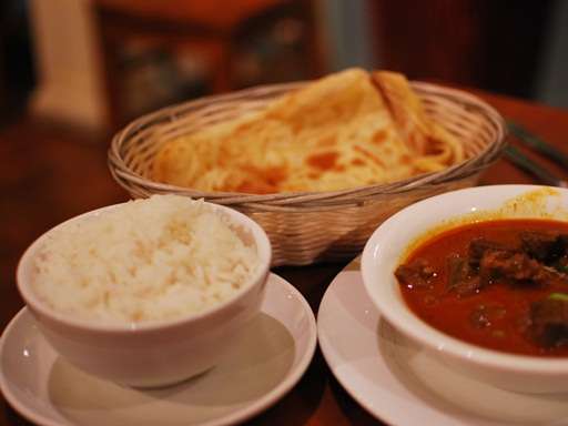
From the chunk of lamb meat @ (511,266) to the spot at pixel (171,261) it is 164 millimetres.
Relative to the camera, the wicker bread basket sits at a depth of 607 millimetres.
The distance between the lens and the spot at pixel (385,170) is 720 millimetres.
The distance from the camera to the white rice bowl @ (144,262) is 530 millimetres.
Along the camera's viewing axis, the roti canai flatbread is 765 millimetres out.
The camera depth at the chunk of lamb meat @ (511,266) is 538 millimetres.
In camera coordinates, the spot at pixel (171,261) has a depth of 531 millimetres.
